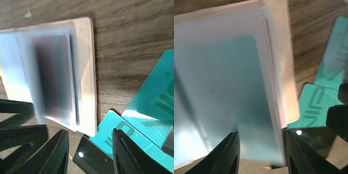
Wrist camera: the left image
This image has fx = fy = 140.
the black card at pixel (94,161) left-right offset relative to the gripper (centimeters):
0.5 to the right
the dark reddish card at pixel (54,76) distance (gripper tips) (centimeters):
7.2
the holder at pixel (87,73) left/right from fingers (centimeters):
0.3 to the left
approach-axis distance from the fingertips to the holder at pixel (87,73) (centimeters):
4.3
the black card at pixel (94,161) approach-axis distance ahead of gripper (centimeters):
3.5
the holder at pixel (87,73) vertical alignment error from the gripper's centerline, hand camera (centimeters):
3.1 up
